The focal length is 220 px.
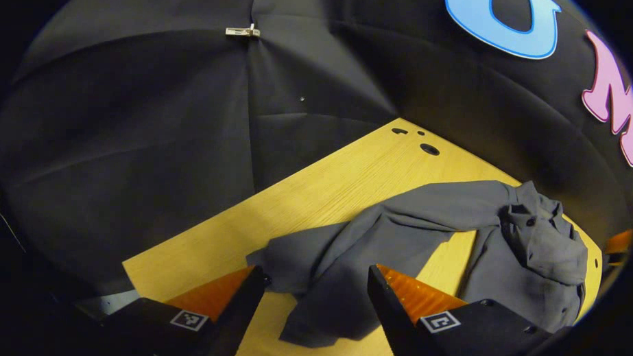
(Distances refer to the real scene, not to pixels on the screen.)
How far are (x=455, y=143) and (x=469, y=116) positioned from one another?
0.11 meters

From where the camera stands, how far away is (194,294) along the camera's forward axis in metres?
0.10

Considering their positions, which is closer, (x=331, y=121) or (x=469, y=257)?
(x=469, y=257)

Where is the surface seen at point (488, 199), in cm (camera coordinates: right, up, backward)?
(34.4, -5.1, -34.0)

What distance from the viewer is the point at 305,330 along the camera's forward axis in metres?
0.15

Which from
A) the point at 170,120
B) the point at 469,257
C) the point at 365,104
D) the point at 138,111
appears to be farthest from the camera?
the point at 365,104

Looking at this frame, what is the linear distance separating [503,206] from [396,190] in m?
0.26

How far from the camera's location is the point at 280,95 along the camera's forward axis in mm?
559

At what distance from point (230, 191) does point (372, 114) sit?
1.644 ft

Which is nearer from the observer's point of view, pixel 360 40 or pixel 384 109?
pixel 360 40

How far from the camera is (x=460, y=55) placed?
0.35 meters

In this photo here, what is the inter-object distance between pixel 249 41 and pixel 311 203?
19.34 inches

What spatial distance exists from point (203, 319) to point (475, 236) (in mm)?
360

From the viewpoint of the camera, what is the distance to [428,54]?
0.41 meters

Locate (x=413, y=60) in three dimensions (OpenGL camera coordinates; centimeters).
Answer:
(25.0, 33.9, -44.7)

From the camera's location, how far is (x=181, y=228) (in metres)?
0.56

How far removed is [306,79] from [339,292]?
0.57 m

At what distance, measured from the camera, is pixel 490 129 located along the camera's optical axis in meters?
0.43

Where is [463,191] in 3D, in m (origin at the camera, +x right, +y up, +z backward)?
(0.281, -0.032, -0.351)

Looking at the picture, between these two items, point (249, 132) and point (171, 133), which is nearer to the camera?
point (171, 133)

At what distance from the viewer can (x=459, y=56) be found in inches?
14.06

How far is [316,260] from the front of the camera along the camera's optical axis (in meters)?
0.21

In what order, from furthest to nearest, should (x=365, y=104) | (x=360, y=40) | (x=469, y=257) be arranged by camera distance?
1. (x=365, y=104)
2. (x=360, y=40)
3. (x=469, y=257)
